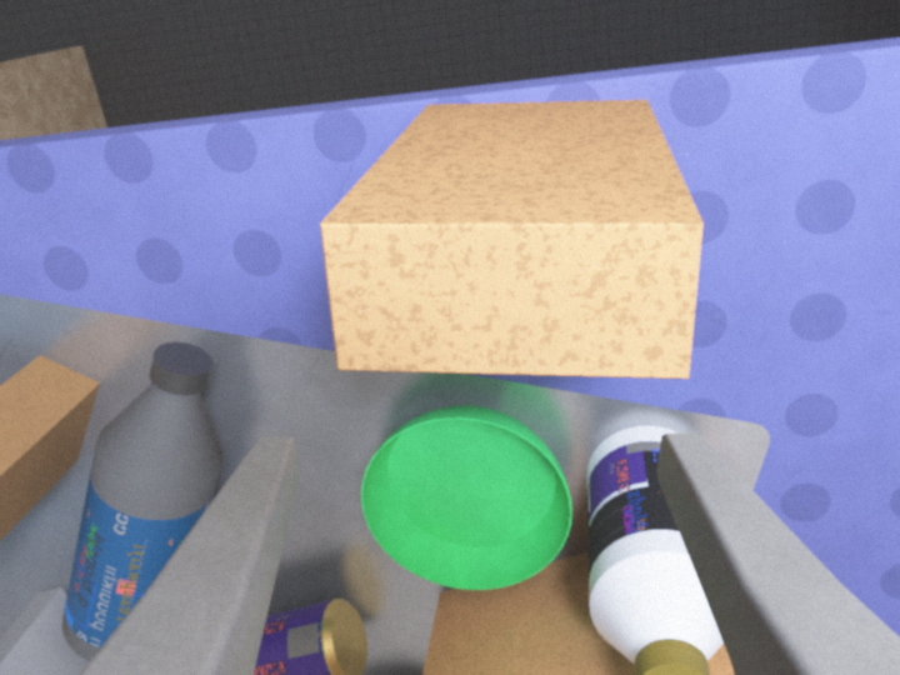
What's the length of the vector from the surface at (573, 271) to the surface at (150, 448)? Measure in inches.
11 inches.

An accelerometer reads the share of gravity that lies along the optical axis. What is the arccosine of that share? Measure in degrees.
27 deg.

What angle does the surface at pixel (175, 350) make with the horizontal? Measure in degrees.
90 deg.

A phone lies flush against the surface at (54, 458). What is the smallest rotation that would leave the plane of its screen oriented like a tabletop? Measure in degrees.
90 deg.

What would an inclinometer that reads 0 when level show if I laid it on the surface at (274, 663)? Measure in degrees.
34 deg.

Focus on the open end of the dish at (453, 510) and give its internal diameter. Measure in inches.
5 inches.

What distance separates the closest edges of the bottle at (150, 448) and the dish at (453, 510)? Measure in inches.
3 inches.

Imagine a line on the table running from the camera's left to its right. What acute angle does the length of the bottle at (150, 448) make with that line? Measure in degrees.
70 deg.

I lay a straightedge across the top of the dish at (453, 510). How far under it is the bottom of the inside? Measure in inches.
1 inch.

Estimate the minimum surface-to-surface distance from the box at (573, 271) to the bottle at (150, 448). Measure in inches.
6 inches.

